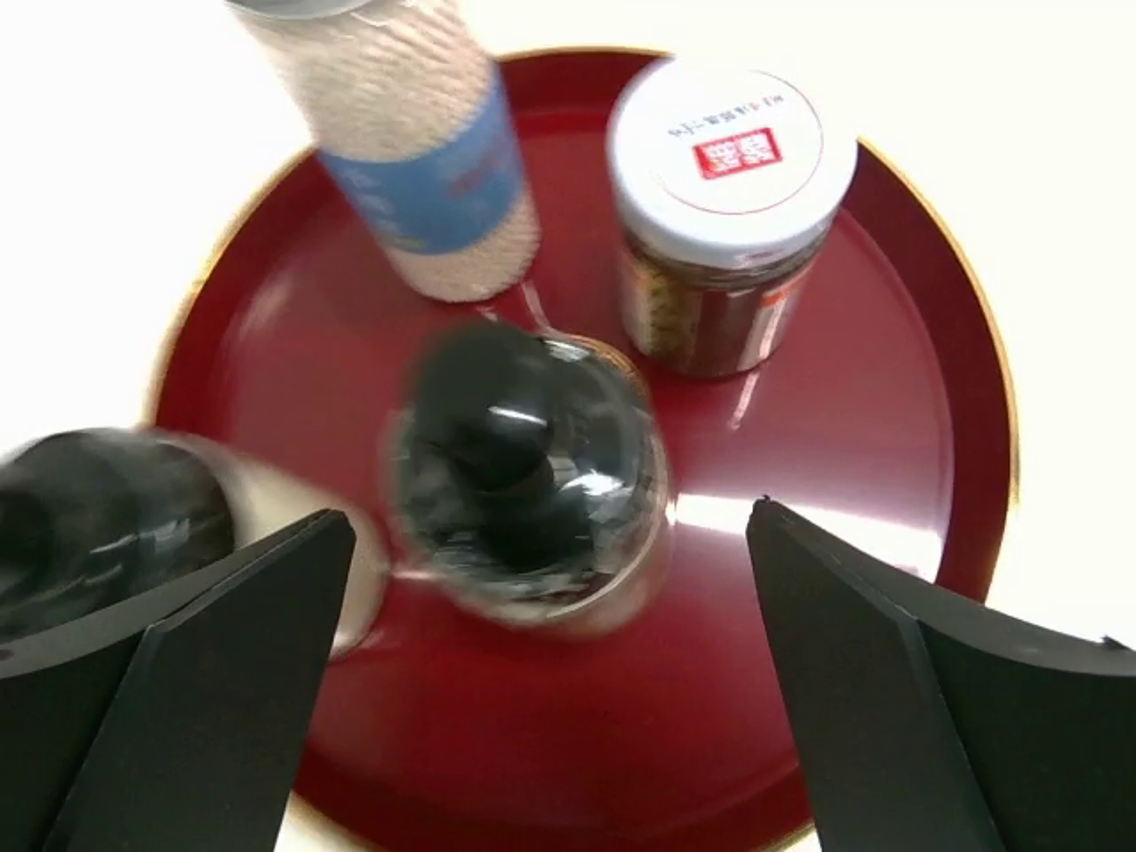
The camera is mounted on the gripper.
estimated width of the light-lidded jar seen at x=732, y=167 - 5.8 cm
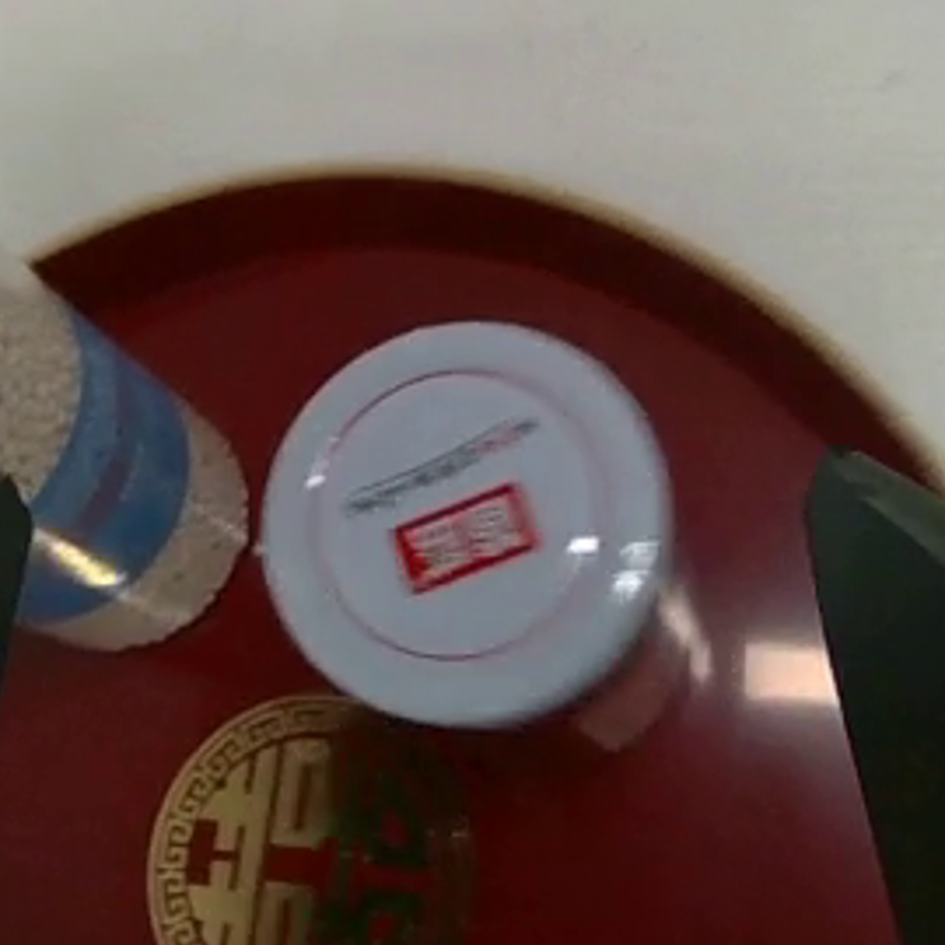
estimated width of the squat white-lidded jar seen at x=470, y=488 - 6.1 cm
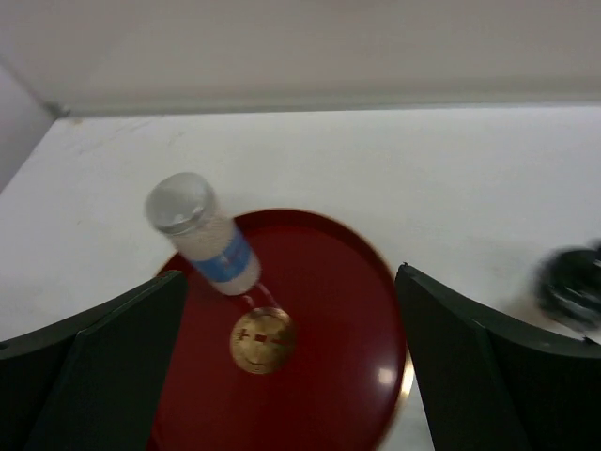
estimated width of the bottle seen at x=182, y=206 - 5.3 cm
